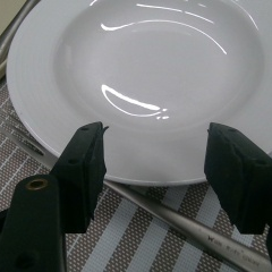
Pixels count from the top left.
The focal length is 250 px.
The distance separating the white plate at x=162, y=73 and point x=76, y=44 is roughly 7.4 centimeters.
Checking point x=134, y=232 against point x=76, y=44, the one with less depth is point x=134, y=232.
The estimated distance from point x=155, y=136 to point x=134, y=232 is 6.1 centimeters.
